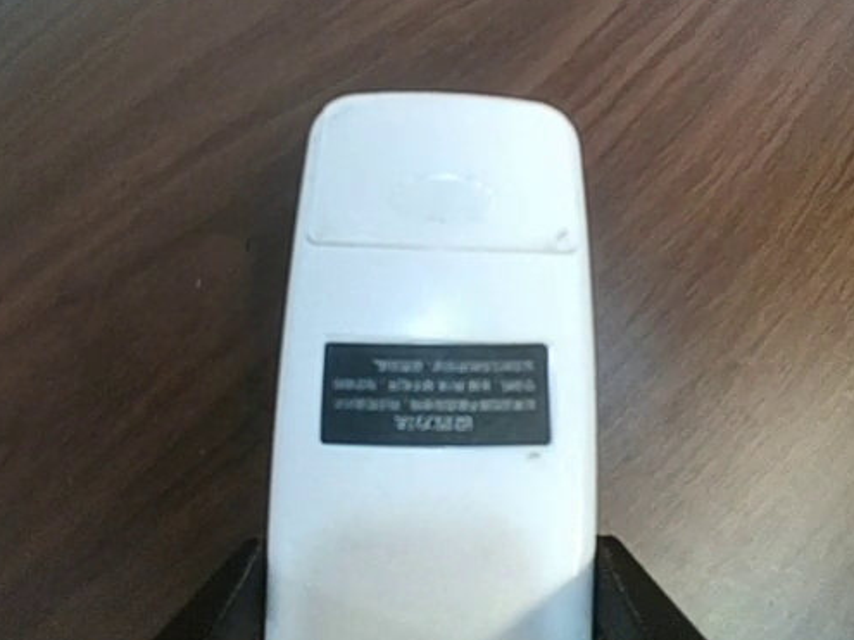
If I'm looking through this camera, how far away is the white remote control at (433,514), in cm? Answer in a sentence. The camera sees the white remote control at (433,514) at a depth of 8.3 cm.
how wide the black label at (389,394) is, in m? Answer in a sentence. Side to side, the width of the black label at (389,394) is about 0.016 m.
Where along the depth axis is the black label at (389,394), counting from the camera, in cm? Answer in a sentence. The z-distance from the camera to the black label at (389,394) is 9.0 cm.
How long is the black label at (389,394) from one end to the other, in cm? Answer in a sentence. Measured along its longest side, the black label at (389,394) is about 3.6 cm.
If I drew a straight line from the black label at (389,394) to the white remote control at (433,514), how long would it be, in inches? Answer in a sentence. The white remote control at (433,514) lies at a distance from the black label at (389,394) of about 0.8 in.
